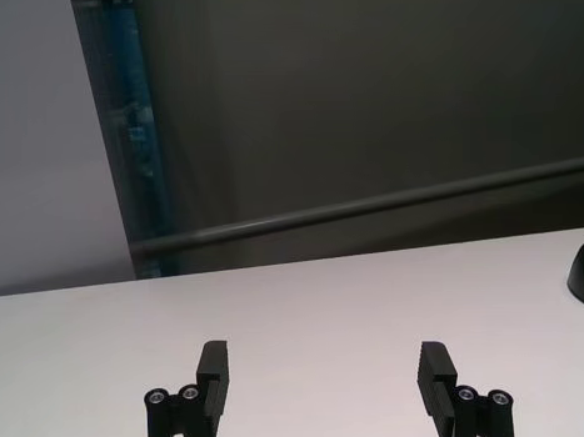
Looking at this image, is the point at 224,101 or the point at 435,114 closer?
the point at 224,101

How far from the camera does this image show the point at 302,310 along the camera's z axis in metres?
0.385

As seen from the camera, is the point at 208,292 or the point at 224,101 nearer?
the point at 208,292

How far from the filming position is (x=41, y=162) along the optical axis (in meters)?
0.433

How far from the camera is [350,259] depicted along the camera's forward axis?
0.464 meters

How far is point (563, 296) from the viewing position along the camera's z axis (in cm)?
36.5

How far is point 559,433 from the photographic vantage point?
24.6 cm

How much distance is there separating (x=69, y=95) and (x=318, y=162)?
1.745 feet

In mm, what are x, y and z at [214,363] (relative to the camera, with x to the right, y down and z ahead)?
(-25, 47, 158)

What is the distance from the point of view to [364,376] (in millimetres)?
305

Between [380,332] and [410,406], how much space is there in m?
0.075

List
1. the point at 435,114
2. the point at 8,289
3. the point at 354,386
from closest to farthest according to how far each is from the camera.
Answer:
the point at 354,386, the point at 8,289, the point at 435,114

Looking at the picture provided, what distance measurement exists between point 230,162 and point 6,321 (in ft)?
1.642

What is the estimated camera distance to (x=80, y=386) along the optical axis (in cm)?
32.2

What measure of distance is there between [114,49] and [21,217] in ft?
1.377

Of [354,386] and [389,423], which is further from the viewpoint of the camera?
[354,386]

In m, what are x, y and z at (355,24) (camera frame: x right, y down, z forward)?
(0.108, -0.329, 0.828)

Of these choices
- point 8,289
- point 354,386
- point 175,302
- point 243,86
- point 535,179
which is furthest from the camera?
point 243,86

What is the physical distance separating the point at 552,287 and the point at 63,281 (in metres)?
0.436

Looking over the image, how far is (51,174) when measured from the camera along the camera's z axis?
1.438ft

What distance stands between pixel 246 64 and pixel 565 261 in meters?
0.580

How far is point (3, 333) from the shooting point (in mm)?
395

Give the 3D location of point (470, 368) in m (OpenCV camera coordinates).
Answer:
(0.111, 0.093, 0.300)
